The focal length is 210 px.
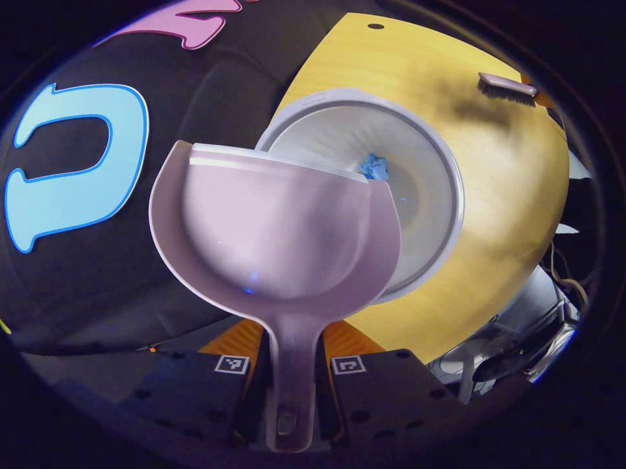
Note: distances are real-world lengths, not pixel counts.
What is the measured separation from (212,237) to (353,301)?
4.49 inches

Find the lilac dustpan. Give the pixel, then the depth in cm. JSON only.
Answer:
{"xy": [270, 228], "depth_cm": 15.4}

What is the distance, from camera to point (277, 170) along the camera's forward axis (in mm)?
157

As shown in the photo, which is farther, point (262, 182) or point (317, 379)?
point (262, 182)

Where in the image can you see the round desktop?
[499, 163]

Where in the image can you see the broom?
[504, 84]

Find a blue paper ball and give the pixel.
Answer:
(373,167)

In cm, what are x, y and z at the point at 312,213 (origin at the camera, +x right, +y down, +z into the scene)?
(0.0, -1.9, 16.3)

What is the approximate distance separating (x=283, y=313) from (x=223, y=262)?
2.45 inches

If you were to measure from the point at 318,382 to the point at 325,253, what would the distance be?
107mm

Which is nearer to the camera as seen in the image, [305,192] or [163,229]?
[163,229]

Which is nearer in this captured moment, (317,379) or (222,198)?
(317,379)

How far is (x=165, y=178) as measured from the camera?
123 mm

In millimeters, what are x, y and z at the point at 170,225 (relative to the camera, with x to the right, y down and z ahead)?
(-101, -8, 124)

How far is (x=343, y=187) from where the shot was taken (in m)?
0.17

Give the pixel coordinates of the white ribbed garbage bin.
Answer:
(427, 195)

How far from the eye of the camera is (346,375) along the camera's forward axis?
0.06m

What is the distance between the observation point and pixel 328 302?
0.14m

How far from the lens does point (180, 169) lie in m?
0.14

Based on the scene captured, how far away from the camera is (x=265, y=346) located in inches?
3.71

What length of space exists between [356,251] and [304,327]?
8.2 cm

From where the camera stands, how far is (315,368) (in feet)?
0.27
